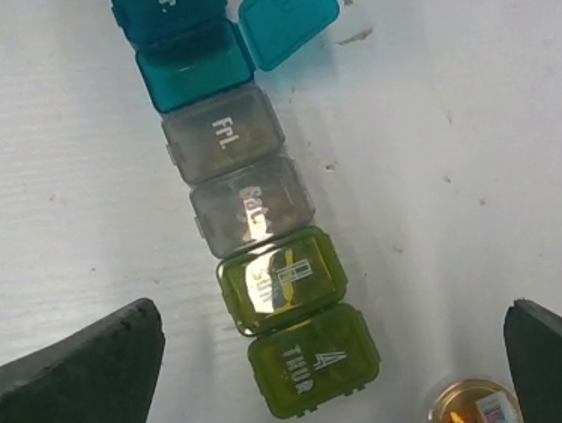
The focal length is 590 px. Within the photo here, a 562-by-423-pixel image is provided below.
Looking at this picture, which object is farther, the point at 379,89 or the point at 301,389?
the point at 379,89

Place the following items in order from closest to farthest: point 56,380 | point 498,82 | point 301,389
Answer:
point 56,380
point 301,389
point 498,82

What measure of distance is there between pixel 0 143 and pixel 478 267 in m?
0.193

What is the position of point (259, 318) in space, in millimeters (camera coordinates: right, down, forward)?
(-7, 36, 198)

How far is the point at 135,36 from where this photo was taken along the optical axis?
22.5 centimetres

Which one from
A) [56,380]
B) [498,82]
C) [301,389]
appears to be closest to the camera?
[56,380]

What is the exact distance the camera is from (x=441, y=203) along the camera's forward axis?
22.8 centimetres

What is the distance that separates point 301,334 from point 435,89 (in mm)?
116

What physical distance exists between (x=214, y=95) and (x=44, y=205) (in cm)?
7.9

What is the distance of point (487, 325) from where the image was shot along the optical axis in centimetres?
21.7

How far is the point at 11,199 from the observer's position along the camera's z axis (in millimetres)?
235

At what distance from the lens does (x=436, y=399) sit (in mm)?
212

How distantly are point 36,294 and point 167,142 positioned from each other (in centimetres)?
7.6

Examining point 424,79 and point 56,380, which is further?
point 424,79

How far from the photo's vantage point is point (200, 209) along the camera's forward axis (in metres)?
0.209

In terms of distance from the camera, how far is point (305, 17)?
20.4 centimetres

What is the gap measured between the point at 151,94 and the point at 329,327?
10.5 centimetres

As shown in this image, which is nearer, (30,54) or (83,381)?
(83,381)

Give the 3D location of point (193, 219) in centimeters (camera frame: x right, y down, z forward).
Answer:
(-3.3, 0.3, 23.1)

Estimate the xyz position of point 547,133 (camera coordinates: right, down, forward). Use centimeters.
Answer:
(11.0, -3.2, 23.3)

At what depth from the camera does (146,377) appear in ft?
0.461

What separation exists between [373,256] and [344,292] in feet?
0.098

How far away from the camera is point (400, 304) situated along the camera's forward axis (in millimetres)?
220
